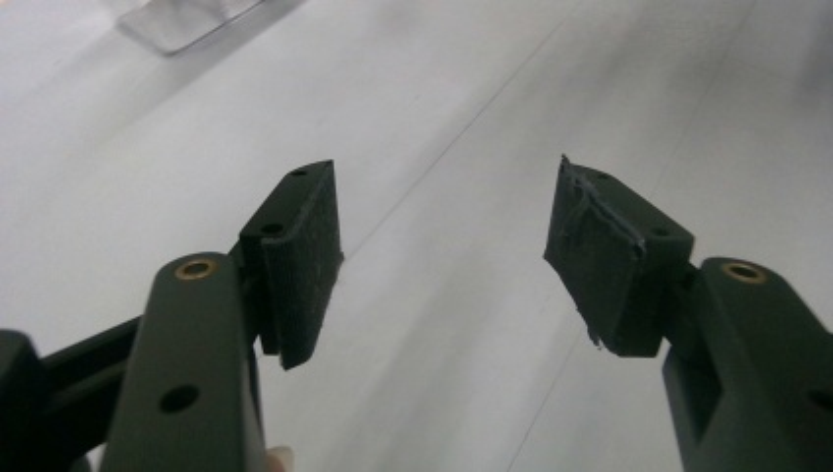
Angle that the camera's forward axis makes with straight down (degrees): 31
